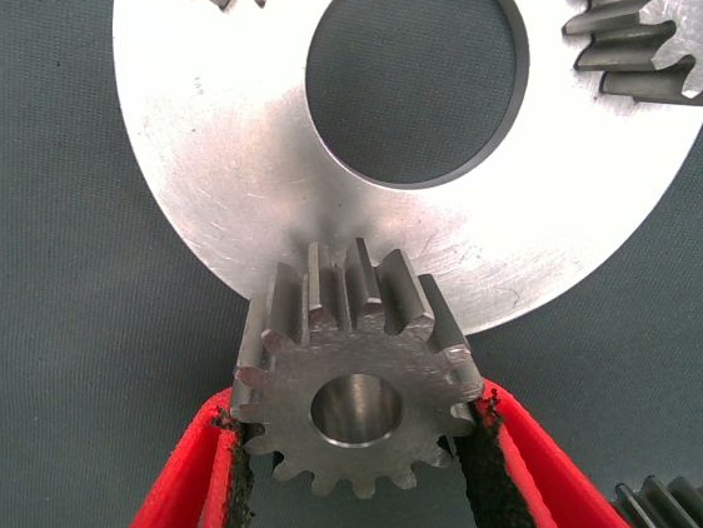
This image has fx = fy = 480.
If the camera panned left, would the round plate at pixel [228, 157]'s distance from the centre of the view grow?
no

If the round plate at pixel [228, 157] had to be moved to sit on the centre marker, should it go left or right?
right

